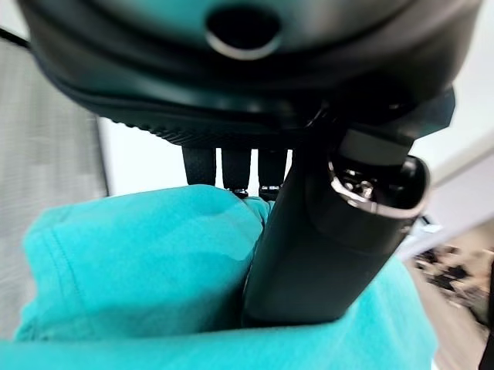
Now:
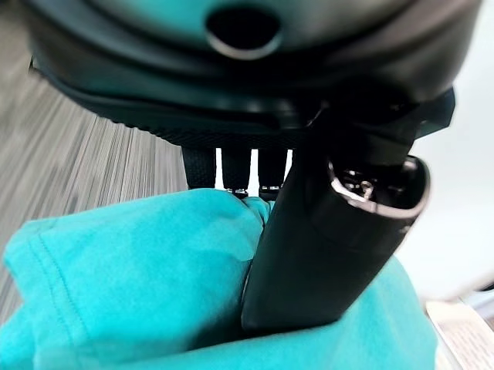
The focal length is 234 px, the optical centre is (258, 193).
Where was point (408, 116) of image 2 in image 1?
on the gripper
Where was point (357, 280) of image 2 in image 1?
on the gripper
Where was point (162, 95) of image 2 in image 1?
on the gripper
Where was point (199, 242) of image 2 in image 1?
moved
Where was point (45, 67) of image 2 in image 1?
on the gripper
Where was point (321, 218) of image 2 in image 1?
on the gripper
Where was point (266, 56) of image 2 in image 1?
on the gripper
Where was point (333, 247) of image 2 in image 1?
on the gripper
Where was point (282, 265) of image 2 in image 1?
on the gripper
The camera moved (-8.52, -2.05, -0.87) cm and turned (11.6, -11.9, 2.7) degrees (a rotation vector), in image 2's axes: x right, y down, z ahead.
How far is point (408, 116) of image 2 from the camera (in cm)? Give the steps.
Same point in image 1: it moves with the camera, so can't triangulate
Depth by eye ~ 5.6 cm
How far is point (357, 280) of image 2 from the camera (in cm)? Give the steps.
Same point in image 1: it moves with the camera, so can't triangulate
Depth by eye ~ 6.6 cm
